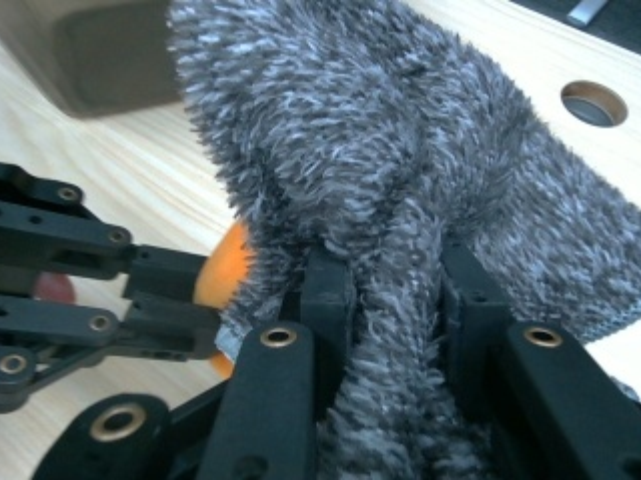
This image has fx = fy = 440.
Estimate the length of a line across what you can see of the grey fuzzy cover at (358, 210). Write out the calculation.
True span ≈ 9.1 cm
Edge pixels: (223, 351), (499, 66)
Span in the image = sqrt((499 - 223)^2 + (351 - 66)^2) = 397 px
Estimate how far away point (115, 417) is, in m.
0.058
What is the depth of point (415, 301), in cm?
8.4
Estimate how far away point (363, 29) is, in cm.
9.5
